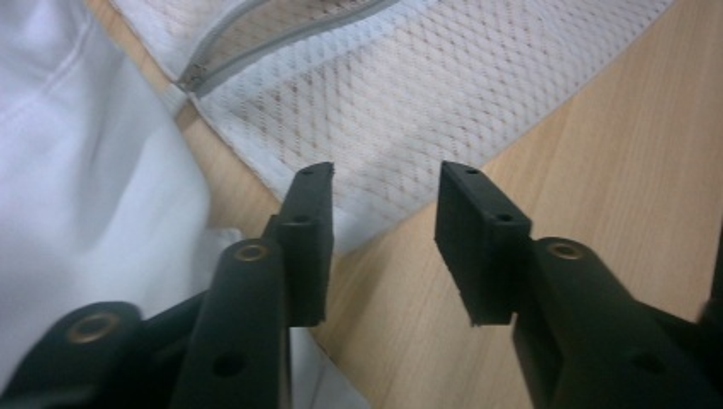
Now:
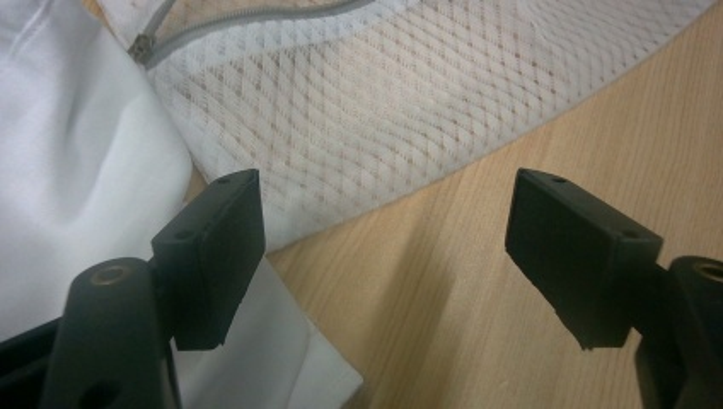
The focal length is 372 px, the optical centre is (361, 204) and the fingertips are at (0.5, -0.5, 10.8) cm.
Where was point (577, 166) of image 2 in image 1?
[584, 157]
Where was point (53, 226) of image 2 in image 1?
[72, 256]
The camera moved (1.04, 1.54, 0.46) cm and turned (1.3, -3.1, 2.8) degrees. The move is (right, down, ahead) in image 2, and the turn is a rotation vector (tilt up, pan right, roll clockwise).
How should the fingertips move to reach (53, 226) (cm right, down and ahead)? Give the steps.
In image 1: (72, 256)
Lens distortion: small
Without the rotation = (72, 256) rotated by (-1.3, 3.1, -2.8) degrees = (105, 276)
Parallax in x = 105 - 53 = 52 px
Pixels from centre = 105 - 361 = -256 px
Depth = (focal length × move right - pixels from centre × move ahead) / parallax = (372 × 1.04 - (-256) × 0.46) / 52 = (386.88 - (-117.76)) / 52 = 504.64 / 52 = 9.7 cm
Right of the camera = (x - centre x) × depth / focal length = (53 - 361) × 9.7 / 372 = -8.0 cm
Down from the camera = (y - centre y) × depth / focal length = (226 - 204) × 9.7 / 372 = 0.6 cm
From the fingertips = (right, down, depth) - fingertips = (-8.0, 0.6, 9.7) - (0.5, -0.5, 10.8) = (-8.5, 1.1, -1.1) cm
Would the fingertips close on that exact spot? no
